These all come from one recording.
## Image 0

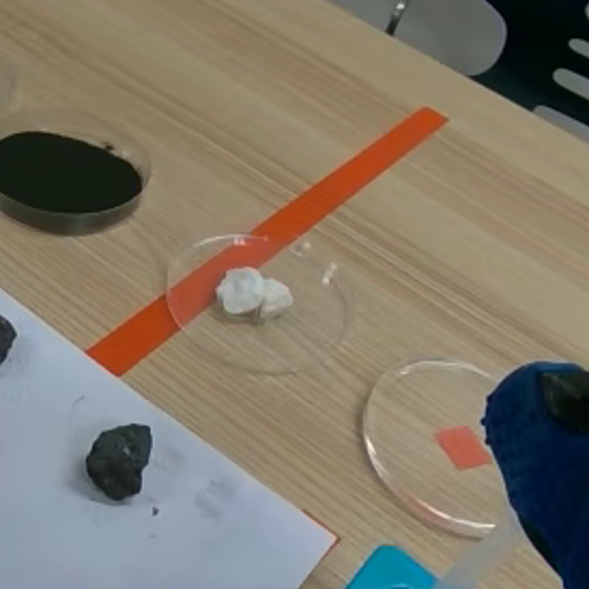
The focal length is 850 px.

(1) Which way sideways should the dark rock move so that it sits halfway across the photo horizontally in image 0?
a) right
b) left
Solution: a
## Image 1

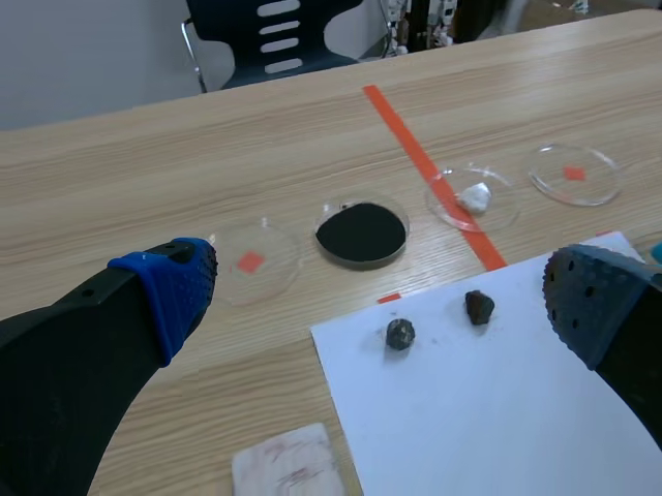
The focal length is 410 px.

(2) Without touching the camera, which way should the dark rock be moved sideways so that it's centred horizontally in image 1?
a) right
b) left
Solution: b
